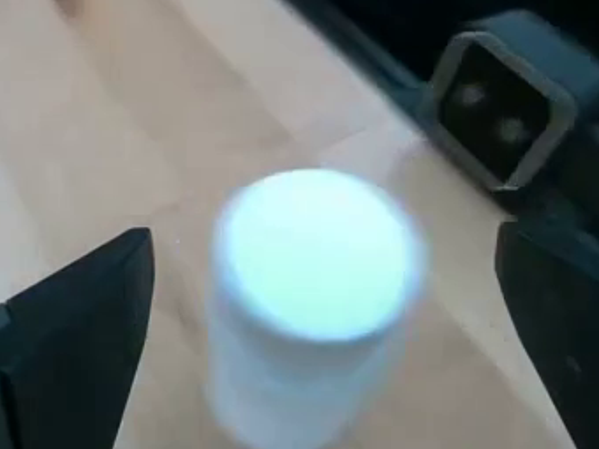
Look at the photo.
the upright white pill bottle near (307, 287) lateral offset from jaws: left: 4 mm
